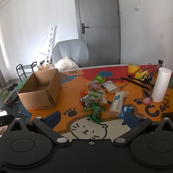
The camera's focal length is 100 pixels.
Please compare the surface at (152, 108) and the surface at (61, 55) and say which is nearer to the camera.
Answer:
the surface at (152, 108)
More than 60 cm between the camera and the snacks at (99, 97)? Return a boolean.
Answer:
false
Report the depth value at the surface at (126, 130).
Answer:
27.7 cm
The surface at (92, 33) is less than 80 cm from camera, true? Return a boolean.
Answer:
false
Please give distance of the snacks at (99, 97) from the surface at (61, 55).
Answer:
99.7 cm
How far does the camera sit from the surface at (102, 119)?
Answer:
33.1 cm
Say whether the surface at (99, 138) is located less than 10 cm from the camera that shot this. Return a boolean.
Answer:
false
